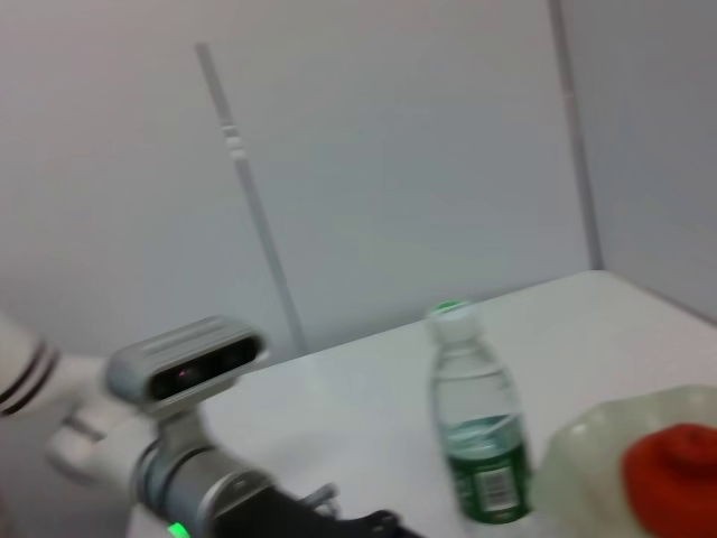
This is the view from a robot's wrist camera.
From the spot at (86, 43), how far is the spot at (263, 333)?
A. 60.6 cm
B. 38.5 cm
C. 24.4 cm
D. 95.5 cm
B. 38.5 cm
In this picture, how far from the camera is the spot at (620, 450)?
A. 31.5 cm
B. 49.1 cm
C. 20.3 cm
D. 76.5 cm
B. 49.1 cm
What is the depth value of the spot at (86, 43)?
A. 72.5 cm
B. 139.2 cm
A. 72.5 cm
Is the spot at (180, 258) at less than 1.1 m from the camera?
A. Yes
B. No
A. Yes
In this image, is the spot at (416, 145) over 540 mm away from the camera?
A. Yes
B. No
A. Yes
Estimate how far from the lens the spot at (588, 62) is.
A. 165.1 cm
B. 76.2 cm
B. 76.2 cm
